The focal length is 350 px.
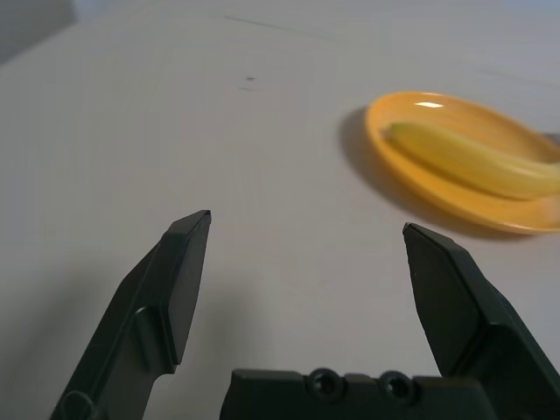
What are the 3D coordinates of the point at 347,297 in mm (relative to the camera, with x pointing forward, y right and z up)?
(194, 38, -48)

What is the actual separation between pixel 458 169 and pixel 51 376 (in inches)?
11.51

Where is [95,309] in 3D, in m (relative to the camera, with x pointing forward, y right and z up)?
(0.170, -0.091, -0.048)

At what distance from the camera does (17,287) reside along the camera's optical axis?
6.81 inches

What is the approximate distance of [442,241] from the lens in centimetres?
10.4

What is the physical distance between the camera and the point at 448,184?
27.6cm

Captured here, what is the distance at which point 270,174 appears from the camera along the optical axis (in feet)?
0.86

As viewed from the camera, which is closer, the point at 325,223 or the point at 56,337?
the point at 56,337

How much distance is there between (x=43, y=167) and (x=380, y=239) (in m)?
0.23

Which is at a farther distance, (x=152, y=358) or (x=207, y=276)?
(x=207, y=276)

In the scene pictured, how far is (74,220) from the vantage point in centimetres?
20.8

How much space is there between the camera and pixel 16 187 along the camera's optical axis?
22.1 centimetres

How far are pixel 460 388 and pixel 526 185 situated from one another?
26.6cm

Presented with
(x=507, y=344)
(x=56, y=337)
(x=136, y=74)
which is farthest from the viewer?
(x=136, y=74)

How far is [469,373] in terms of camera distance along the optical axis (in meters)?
0.09

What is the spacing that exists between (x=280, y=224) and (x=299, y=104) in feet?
0.54

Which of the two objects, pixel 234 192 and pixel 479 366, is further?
pixel 234 192

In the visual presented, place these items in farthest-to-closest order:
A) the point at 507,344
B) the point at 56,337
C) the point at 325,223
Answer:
the point at 325,223 > the point at 56,337 > the point at 507,344

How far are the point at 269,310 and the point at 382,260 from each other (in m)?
0.08

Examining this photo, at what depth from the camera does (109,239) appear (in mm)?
201

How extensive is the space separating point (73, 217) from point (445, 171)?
274 millimetres

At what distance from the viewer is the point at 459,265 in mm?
93

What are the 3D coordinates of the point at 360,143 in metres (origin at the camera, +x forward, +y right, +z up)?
(0.308, 0.071, 0.061)
